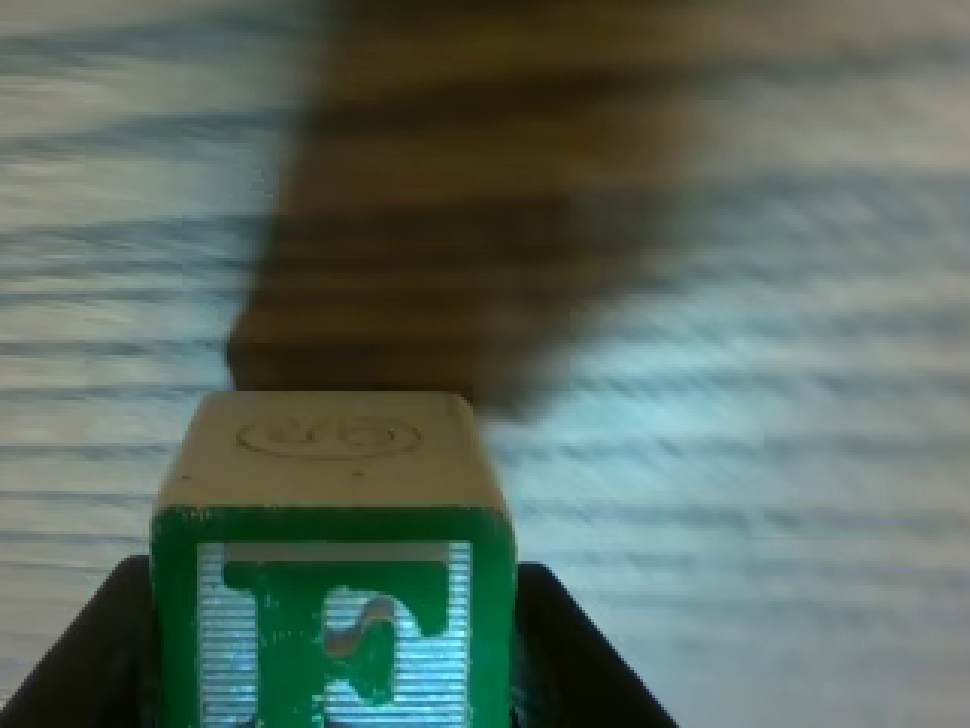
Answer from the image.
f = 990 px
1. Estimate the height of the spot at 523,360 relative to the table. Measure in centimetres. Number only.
0.0
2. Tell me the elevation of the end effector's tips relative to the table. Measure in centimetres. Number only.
2.5
